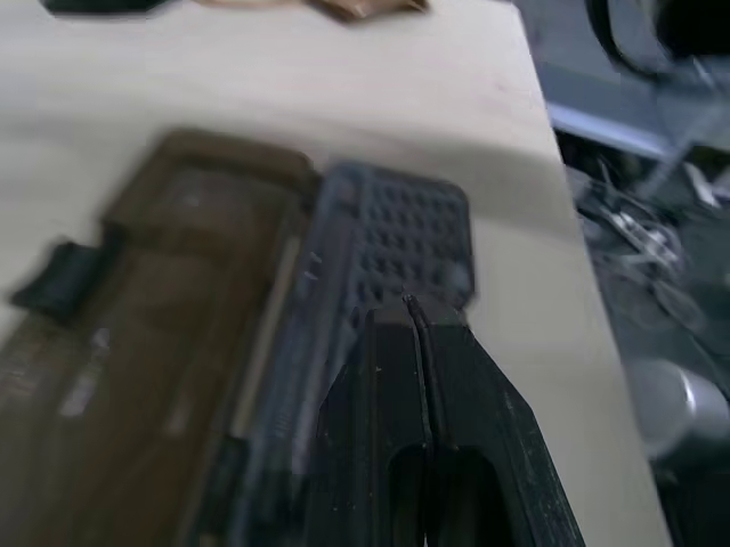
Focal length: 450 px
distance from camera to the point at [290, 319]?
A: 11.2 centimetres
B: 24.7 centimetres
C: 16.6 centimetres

C

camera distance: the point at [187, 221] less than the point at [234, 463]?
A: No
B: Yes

A

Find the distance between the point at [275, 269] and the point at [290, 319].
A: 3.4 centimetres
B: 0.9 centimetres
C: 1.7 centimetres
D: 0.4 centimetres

A

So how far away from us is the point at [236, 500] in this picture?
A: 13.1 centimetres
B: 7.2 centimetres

A

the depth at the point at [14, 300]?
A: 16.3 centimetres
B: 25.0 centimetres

A

